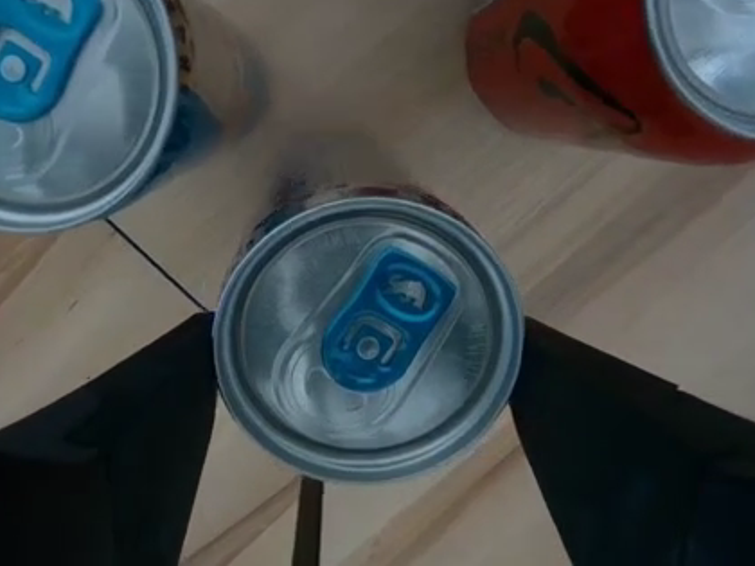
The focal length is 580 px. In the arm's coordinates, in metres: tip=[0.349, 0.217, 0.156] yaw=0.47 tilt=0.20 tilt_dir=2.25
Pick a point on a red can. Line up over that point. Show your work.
Red can: pixel (752, 29)
Going straight down, the gripper lands at: (377, 349)
Error right in the picture ~ 0.058 m
Error up in the picture ~ 0.056 m
Picture right, in the arm's axes = (cos(yaw), sin(yaw)) = (cos(0.47), sin(0.47)) = (0.892, 0.453)
Picture up, in the arm's axes = (-sin(yaw), cos(yaw)) = (-0.453, 0.892)
Move = error right * picture right + error up * picture up = 0.058 * (0.892, 0.453) + 0.056 * (-0.453, 0.892) = (0.026, 0.076) m
Goal = tip + move = (0.349, 0.217) + (0.026, 0.076) = (0.375, 0.293) m
Distance to move = sqrt(0.026**2 + 0.076**2) = 0.080 m
Lined up to begin with (within 0.02 m)? 0.080 >= 0.02, so no
